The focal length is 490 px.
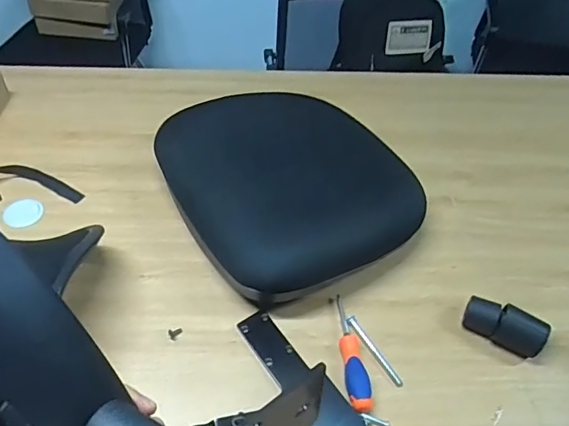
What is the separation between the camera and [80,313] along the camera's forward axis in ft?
2.37

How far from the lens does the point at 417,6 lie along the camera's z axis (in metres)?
1.44

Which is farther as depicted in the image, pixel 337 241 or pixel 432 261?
pixel 432 261

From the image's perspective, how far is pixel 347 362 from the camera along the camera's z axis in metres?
0.70

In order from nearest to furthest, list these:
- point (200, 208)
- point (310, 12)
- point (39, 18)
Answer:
point (200, 208)
point (310, 12)
point (39, 18)

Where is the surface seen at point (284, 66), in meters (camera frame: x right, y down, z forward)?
(-0.002, -0.478, 1.627)

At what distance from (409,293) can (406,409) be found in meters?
0.20

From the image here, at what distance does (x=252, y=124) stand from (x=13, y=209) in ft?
1.52

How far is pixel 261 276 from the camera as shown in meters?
0.73

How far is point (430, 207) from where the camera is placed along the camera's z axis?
3.227ft

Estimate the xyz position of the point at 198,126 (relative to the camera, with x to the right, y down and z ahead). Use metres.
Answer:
(-0.152, -0.152, 0.863)

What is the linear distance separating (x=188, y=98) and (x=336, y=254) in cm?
58.3

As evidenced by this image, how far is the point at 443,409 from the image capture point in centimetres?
69.2

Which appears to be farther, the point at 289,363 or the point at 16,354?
the point at 289,363

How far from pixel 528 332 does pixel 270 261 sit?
387 mm

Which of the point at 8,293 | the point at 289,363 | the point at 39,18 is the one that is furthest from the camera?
the point at 39,18

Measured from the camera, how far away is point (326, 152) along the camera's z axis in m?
0.89

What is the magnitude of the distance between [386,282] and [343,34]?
2.990 feet

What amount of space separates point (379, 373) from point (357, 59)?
39.33 inches

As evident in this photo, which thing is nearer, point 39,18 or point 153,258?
point 153,258

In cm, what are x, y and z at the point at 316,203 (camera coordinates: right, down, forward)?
(5.3, -1.5, 83.7)

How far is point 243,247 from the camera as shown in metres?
0.75

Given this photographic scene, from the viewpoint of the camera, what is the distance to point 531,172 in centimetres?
116.4
